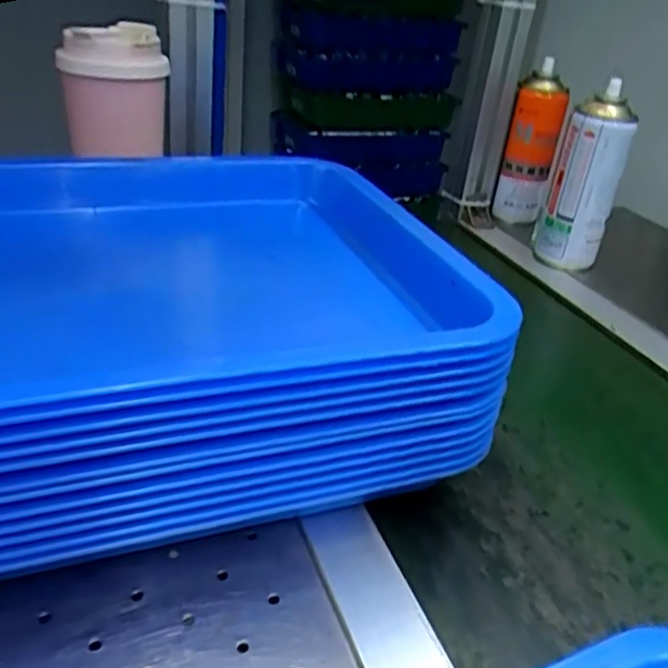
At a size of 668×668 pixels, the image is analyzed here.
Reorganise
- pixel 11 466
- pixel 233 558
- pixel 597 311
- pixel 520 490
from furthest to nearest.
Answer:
pixel 597 311, pixel 520 490, pixel 233 558, pixel 11 466

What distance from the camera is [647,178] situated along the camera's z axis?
1.613 metres

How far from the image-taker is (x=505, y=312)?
33.4 cm

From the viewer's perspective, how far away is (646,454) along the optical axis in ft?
1.430

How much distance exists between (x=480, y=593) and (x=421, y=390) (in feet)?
0.355

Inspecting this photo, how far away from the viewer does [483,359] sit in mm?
323

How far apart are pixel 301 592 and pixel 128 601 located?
7.8cm

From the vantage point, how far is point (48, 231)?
0.490 metres

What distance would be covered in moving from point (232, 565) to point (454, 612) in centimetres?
10.9

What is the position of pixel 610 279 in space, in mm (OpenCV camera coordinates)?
(734, -144, 1796)

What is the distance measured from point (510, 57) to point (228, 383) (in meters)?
0.582

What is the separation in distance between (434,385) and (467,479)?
0.115 meters

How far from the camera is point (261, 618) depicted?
11.97 inches

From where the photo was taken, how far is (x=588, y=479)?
16.32 inches

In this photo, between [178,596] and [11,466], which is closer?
[11,466]

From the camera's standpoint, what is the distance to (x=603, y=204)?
66.4 centimetres

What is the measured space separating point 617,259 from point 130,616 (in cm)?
176.7

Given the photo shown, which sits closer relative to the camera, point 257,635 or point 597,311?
point 257,635

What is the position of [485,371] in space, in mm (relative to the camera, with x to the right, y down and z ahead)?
(73, 18, 328)

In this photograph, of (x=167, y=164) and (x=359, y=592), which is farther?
(x=167, y=164)

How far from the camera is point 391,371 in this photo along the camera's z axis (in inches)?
11.86

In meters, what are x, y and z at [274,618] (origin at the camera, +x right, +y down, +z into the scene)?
(-0.027, 0.128, 0.305)

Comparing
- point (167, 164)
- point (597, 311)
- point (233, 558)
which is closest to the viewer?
point (233, 558)
